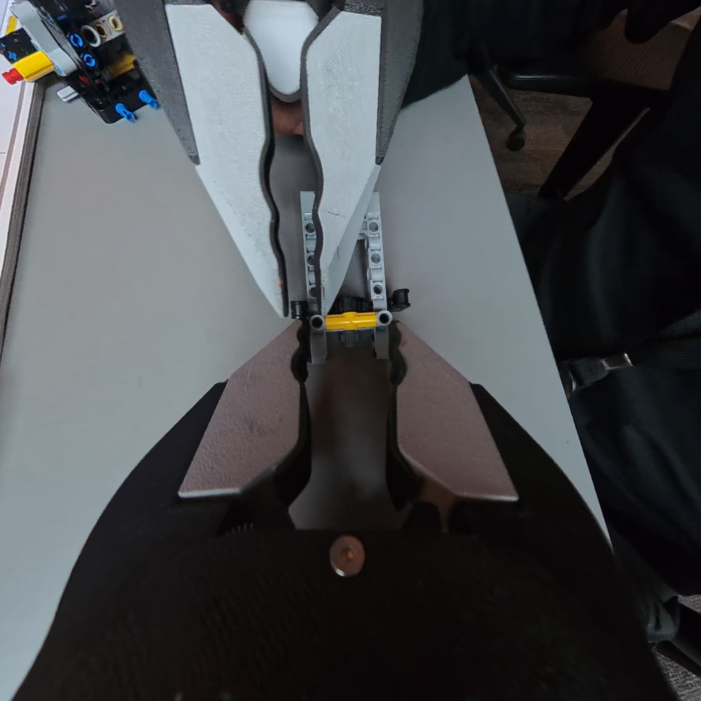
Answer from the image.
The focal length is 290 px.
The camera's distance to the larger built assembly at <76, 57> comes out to 15.0cm.
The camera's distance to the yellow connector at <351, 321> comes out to 13.9cm.
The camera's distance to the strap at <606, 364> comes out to 18.2cm.
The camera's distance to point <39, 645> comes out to 11.0cm.
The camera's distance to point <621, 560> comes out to 24.2cm.
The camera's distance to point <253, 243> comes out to 11.4cm.
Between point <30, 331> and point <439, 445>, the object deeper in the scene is point <30, 331>.
